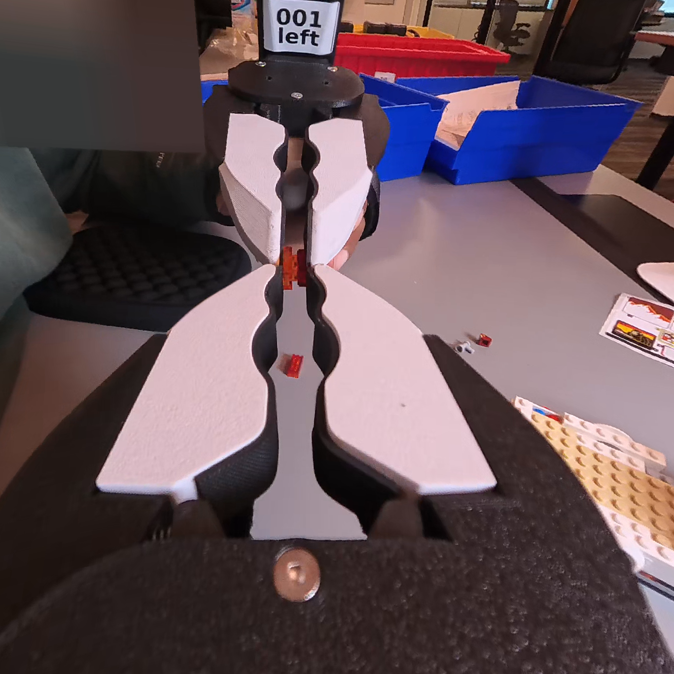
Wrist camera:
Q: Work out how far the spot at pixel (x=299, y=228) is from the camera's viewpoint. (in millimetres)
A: Around 228 mm.
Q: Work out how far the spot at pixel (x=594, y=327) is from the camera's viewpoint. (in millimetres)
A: Around 356 mm.
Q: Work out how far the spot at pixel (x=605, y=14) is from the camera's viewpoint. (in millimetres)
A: Around 3006 mm.
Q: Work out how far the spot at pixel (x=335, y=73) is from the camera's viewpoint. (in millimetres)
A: Around 205 mm.
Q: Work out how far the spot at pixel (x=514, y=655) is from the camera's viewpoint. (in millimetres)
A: Around 49 mm.
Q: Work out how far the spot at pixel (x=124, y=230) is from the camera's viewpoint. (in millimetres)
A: Around 354 mm.
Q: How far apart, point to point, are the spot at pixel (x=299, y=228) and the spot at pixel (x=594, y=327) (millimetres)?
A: Around 273 mm.
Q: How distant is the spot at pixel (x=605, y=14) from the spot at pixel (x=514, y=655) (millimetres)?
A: Around 4390 mm.
